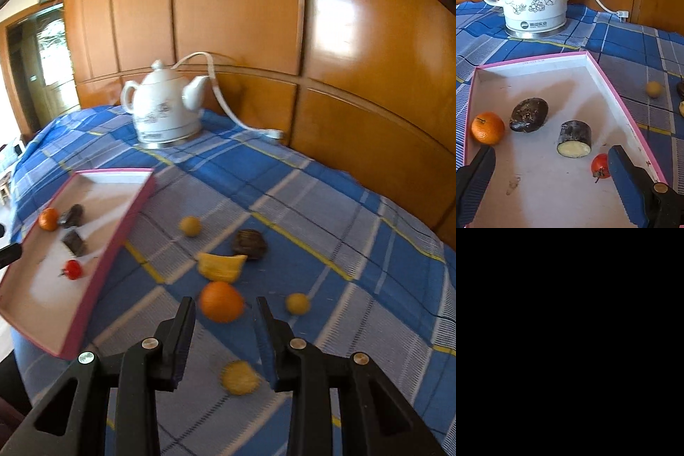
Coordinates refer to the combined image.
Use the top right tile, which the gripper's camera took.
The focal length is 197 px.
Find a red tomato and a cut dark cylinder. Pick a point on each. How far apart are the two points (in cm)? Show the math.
Red tomato: pixel (600, 165), depth ~ 18.2 cm
Cut dark cylinder: pixel (574, 139), depth ~ 19.0 cm
Difference in the image plane ~ 3.6 cm
Depth difference = 19.0 - 18.2 = 0.8 cm
Total distance = sqrt(difference in the image plane**2 + depth difference**2) = sqrt(3.6**2 + 0.8**2) = 3.7 cm
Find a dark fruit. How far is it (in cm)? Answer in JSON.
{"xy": [529, 114], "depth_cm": 22.2}
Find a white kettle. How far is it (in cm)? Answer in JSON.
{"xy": [533, 3], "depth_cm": 37.3}
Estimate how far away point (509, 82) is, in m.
0.311
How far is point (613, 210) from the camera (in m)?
0.166
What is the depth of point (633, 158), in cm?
20.6
